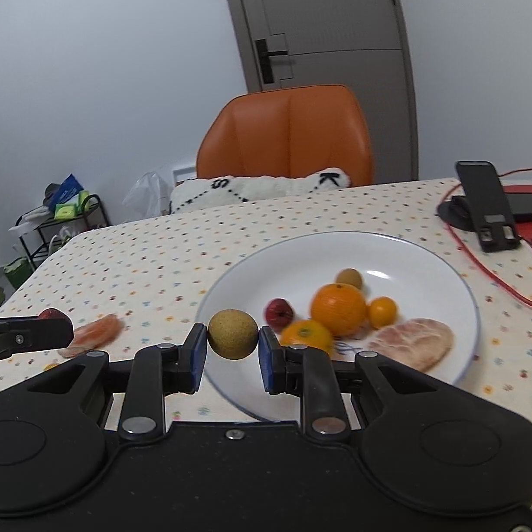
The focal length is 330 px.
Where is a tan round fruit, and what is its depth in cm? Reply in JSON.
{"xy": [232, 333], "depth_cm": 13.3}
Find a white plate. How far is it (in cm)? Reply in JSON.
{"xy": [455, 281], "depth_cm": 20.8}
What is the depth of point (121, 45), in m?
1.420
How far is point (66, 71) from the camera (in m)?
1.495
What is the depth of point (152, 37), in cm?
139.7
